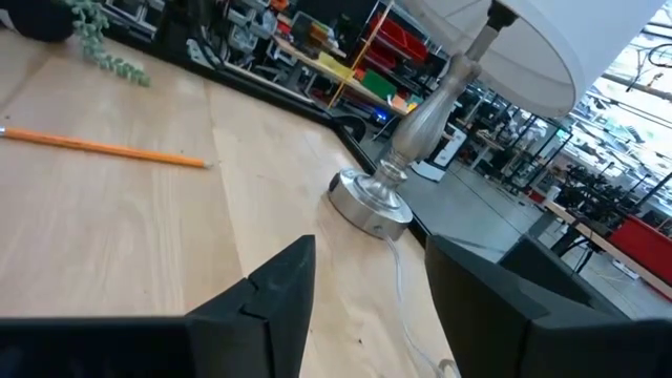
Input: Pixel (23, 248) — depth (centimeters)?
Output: 20.0
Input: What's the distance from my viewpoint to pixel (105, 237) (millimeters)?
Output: 235
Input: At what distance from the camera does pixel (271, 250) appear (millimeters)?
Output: 318
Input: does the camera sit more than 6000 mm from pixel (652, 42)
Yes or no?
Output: no
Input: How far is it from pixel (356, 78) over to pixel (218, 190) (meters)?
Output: 2.378
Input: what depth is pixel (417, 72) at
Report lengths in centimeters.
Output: 443.5
